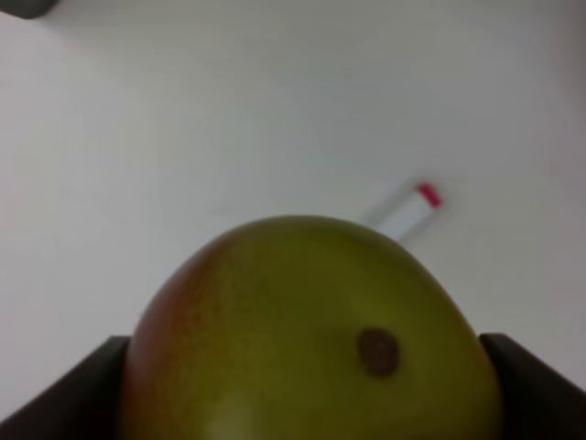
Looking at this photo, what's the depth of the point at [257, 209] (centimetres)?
Roughly 26.3 centimetres.
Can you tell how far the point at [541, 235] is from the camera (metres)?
Roughly 0.270 metres.
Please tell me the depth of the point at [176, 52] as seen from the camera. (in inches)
Roughly 9.8 inches.
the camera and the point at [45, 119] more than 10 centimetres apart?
Yes.
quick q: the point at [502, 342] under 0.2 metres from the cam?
Yes.
